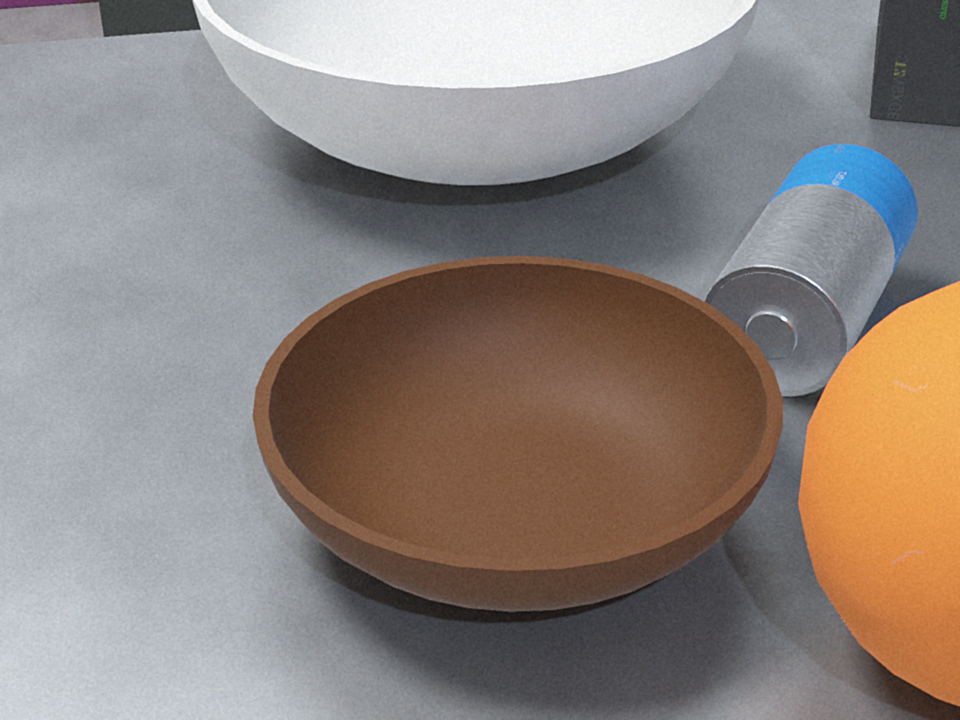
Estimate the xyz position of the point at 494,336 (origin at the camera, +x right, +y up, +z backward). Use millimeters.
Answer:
(3, 5, -371)

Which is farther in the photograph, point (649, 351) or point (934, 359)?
point (649, 351)

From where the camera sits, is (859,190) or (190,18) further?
(190,18)

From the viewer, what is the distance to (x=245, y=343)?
0.40m

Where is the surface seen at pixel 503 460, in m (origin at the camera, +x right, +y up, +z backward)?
(0.005, -0.021, -0.351)

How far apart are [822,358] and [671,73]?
8.8 cm

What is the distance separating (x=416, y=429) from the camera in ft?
1.18

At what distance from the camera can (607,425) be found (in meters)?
0.36

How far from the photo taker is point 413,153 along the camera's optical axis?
41.5 centimetres

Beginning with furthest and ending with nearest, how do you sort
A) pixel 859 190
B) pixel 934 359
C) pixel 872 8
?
pixel 872 8, pixel 859 190, pixel 934 359

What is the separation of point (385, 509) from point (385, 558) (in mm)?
45

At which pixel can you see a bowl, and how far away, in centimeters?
[475,50], 51.4 centimeters

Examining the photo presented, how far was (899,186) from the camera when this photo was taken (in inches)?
15.60

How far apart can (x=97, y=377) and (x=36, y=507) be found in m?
0.05

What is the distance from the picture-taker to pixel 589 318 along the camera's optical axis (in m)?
0.37

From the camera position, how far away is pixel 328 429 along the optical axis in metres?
0.35

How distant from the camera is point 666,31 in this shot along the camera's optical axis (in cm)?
49.3

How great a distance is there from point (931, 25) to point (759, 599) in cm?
21.0
